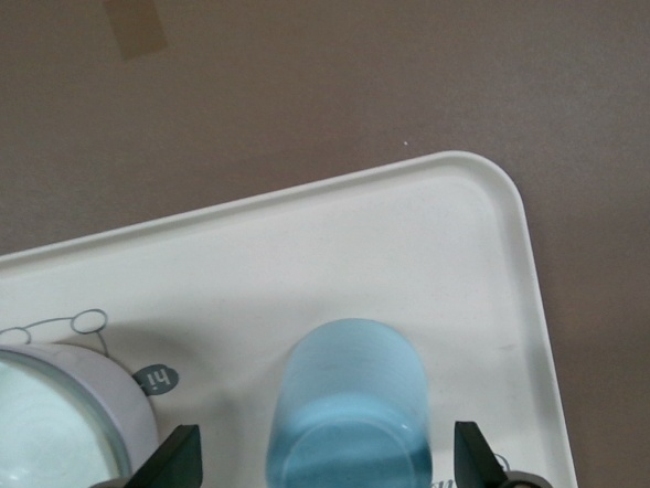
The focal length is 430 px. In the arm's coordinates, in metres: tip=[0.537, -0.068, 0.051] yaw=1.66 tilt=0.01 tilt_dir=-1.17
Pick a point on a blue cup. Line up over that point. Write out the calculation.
Blue cup: pixel (350, 425)
Going straight down, the gripper lands at: (329, 431)
Gap right in the image ≈ 0.009 m
Gap up in the image ≈ 0.015 m
Image right, in the arm's axes = (cos(yaw), sin(yaw)) = (cos(1.66), sin(1.66)) = (-0.089, 0.996)
Image up, in the arm's axes = (-sin(yaw), cos(yaw)) = (-0.996, -0.089)
Move = gap right · image right + gap up · image up = 0.009 · (-0.089, 0.996) + 0.015 · (-0.996, -0.089) = (-0.016, 0.008) m
New position = tip + move = (0.537, -0.068) + (-0.016, 0.008) = (0.521, -0.060) m
Distance to move = √((-0.016)² + 0.008²) = 0.018 m
Already lined up (within 0.02 m)? 0.018 < 0.02, so yes
